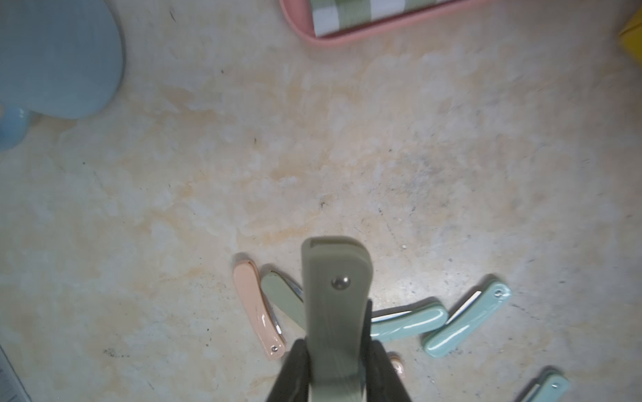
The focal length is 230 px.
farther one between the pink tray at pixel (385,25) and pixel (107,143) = pixel (107,143)
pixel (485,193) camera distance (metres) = 0.200
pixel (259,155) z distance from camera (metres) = 0.207
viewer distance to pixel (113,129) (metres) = 0.210
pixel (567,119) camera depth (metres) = 0.188
